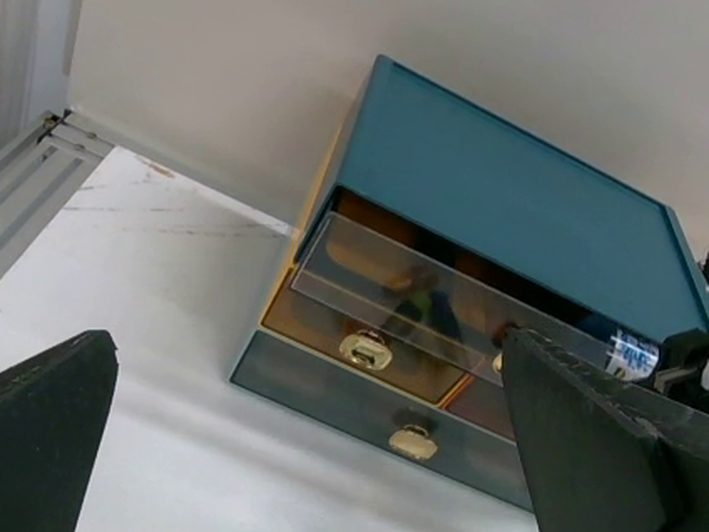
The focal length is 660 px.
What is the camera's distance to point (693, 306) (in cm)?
52.4

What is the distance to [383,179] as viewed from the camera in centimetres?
44.6

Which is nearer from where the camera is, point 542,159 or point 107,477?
point 107,477

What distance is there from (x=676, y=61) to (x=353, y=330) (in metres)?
0.402

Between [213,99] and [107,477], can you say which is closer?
[107,477]

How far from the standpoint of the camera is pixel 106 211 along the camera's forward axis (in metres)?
0.640

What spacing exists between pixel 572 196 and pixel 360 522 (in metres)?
0.324

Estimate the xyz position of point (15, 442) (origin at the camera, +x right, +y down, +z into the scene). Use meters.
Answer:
(-0.055, 0.029, 0.103)

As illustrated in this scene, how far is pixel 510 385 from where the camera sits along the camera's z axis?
0.145 m

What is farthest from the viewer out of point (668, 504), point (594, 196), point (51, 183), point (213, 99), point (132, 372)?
point (213, 99)

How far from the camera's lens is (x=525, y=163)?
22.49 inches

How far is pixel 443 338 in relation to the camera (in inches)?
19.19

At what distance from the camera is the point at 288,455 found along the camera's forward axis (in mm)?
538

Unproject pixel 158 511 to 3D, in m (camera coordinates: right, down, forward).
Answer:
(-0.140, 0.175, 0.458)

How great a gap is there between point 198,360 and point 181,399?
0.142ft

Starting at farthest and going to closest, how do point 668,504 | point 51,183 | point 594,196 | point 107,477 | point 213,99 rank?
point 213,99 > point 51,183 > point 594,196 > point 107,477 > point 668,504

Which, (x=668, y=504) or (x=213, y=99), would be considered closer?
(x=668, y=504)

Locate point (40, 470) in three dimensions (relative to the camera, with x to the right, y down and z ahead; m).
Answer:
(-0.055, 0.036, 0.111)

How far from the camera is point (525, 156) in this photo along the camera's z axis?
1.901ft

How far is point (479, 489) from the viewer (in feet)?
1.956

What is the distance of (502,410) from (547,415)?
0.422 metres

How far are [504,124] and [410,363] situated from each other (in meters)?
0.246

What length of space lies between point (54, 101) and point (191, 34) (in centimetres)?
21.4
